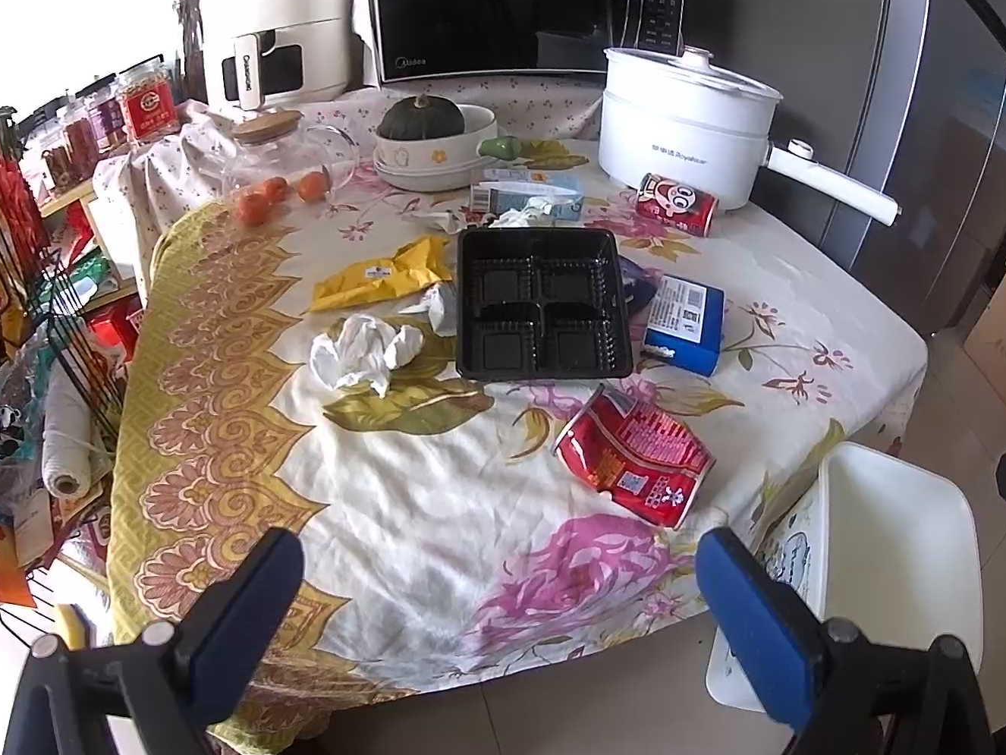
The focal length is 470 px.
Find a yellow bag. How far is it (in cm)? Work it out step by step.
Location: (372, 281)
Edge pixels: (311, 304), (443, 256)
Apparent size = √((443 − 311)² + (304 − 256)²) = 140 px
Actual size ≈ 11.2 cm
Depth = focal length × actual size / apparent size = 470 × 11.2 / 140 = 37.6 cm
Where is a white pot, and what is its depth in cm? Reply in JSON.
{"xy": [689, 120], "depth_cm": 41.4}
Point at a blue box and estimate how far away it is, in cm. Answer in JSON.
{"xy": [684, 335], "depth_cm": 31.2}
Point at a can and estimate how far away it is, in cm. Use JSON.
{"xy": [689, 209], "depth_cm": 43.8}
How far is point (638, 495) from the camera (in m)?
0.232
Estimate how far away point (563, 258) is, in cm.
34.4
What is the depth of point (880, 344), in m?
0.355
